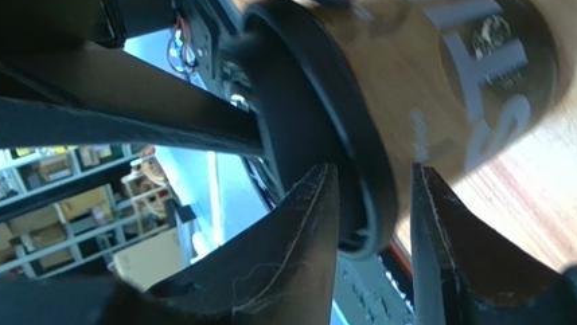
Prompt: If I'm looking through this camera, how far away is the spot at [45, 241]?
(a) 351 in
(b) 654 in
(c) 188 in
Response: (c)

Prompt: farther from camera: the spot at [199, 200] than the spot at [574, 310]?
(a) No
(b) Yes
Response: (b)

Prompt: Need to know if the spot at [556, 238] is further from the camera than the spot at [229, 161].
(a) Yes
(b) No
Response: (b)

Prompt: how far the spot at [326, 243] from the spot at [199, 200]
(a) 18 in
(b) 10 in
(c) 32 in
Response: (c)

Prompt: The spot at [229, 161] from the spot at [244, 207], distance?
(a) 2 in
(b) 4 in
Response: (a)

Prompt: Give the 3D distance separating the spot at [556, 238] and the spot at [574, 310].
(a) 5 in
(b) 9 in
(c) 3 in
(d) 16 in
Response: (b)

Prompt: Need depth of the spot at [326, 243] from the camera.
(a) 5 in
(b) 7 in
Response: (a)

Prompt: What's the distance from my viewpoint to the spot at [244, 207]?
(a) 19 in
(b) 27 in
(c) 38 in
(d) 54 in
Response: (b)

